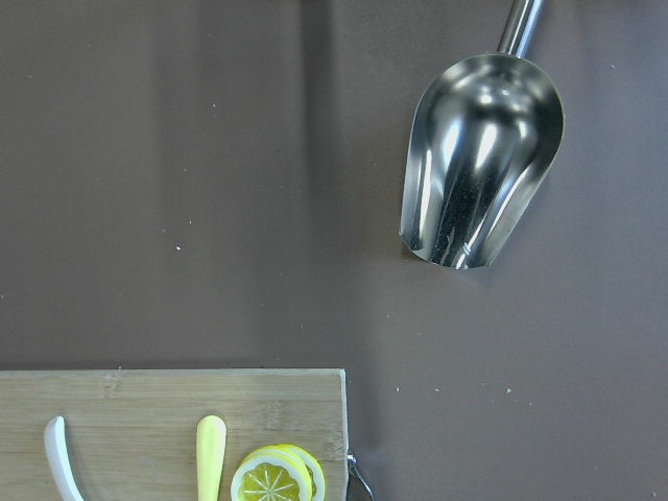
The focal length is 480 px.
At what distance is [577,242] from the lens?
0.349 meters

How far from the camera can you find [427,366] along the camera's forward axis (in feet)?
1.192

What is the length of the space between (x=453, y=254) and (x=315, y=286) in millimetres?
107

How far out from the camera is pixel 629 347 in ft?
1.127

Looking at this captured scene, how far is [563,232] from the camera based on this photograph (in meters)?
0.351

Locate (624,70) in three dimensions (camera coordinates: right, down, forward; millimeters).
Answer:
(208, -128, 346)

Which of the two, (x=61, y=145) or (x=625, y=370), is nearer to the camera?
(x=625, y=370)

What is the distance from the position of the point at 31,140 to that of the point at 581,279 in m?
0.457

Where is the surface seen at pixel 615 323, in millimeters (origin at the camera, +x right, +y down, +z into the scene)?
(200, 53, 345)

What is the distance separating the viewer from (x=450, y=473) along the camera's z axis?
360 millimetres

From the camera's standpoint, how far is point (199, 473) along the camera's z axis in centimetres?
36.0

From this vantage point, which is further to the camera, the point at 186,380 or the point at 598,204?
the point at 186,380

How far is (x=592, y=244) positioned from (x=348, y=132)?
198mm

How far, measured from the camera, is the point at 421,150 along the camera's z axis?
33.5cm

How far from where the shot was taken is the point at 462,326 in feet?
1.181

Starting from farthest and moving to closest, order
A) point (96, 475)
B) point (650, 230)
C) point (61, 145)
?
point (61, 145) → point (96, 475) → point (650, 230)

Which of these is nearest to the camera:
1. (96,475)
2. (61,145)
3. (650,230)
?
(650,230)

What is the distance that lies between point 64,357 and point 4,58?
0.263 metres

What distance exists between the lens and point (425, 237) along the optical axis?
1.141ft

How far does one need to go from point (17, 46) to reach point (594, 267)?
0.503m

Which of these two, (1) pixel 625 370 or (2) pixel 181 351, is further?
(2) pixel 181 351

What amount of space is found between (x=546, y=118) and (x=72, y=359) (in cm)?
41.0

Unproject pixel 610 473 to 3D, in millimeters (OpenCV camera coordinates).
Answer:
(197, 161, 344)
